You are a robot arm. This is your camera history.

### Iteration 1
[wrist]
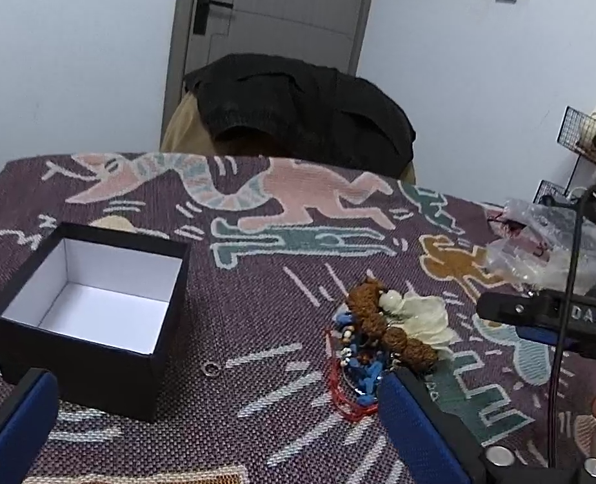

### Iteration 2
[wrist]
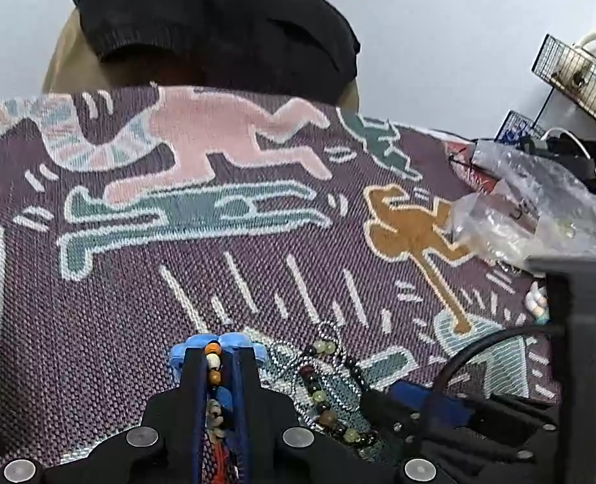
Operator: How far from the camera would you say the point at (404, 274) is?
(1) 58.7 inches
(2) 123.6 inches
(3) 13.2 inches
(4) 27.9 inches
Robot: (3) 13.2 inches
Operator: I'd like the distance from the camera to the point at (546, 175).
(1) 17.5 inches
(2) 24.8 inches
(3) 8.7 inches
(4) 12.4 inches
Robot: (1) 17.5 inches
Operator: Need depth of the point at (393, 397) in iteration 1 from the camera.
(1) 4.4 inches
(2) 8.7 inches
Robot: (1) 4.4 inches
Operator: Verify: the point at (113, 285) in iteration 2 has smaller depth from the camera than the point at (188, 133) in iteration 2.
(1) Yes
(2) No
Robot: (1) Yes
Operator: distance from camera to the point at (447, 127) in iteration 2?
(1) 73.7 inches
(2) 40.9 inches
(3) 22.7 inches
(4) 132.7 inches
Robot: (2) 40.9 inches
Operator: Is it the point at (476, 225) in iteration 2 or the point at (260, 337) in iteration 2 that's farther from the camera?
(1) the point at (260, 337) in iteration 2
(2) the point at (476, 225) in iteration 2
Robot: (2) the point at (476, 225) in iteration 2
